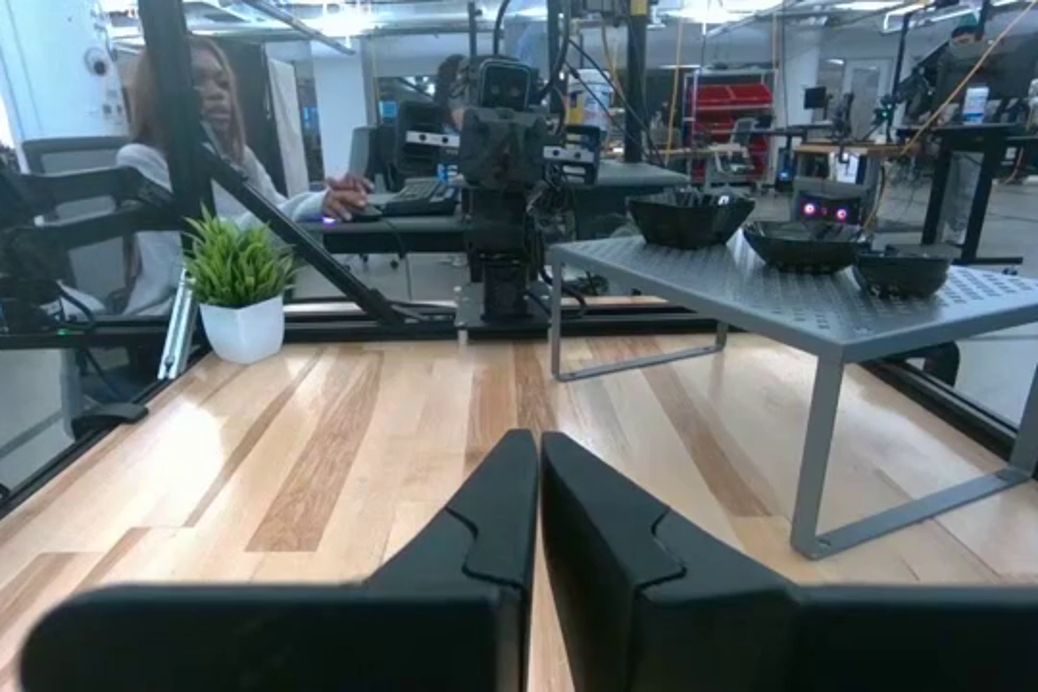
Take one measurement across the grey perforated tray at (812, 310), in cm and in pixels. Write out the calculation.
Real size: about 31.1 cm
Edge pixels: (564, 261), (997, 328)
Size in pixels = sqrt((997 - 564)^2 + (328 - 261)^2) = 438 px
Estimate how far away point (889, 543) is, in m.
0.378
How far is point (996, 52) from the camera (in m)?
3.403
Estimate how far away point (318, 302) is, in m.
0.867
